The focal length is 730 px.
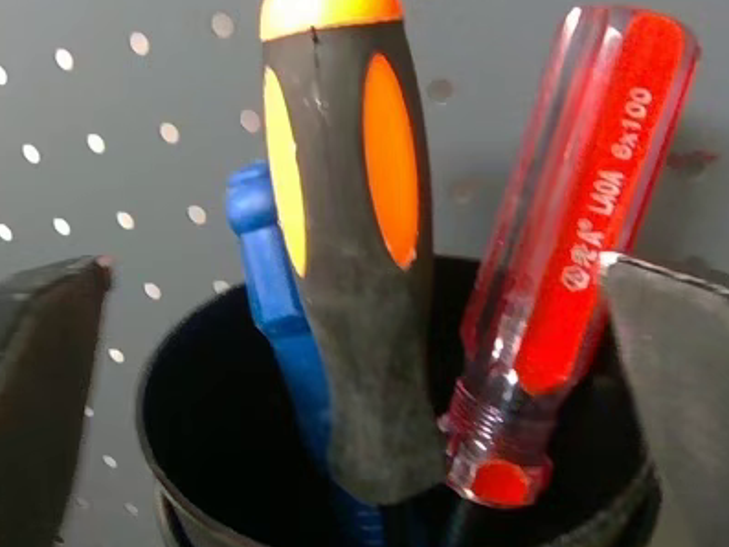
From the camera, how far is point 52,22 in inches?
7.20

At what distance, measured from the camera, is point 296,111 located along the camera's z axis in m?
0.10

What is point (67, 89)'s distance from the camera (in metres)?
0.19

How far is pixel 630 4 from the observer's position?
0.479 feet

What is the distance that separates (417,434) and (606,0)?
0.10 meters

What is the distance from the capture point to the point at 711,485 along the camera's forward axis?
0.08 m

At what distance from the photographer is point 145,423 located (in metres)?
0.12

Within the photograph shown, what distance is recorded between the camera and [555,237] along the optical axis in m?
0.12

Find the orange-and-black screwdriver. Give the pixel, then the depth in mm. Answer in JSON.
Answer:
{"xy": [346, 217], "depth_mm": 107}

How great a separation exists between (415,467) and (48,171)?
0.15 meters

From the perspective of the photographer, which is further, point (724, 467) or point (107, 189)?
point (107, 189)

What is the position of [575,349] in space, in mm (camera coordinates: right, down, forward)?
(35, 13, 126)

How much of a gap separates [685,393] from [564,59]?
0.189ft

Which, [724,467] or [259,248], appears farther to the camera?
[259,248]

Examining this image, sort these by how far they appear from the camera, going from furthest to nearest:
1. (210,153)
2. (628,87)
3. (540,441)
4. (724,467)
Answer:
(210,153), (540,441), (628,87), (724,467)

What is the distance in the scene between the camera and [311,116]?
0.10 m

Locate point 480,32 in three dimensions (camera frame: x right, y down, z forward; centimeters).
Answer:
(2.5, -5.3, 15.6)

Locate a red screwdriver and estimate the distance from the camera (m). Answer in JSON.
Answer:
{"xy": [566, 250], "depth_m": 0.121}

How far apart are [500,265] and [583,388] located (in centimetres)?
2.6
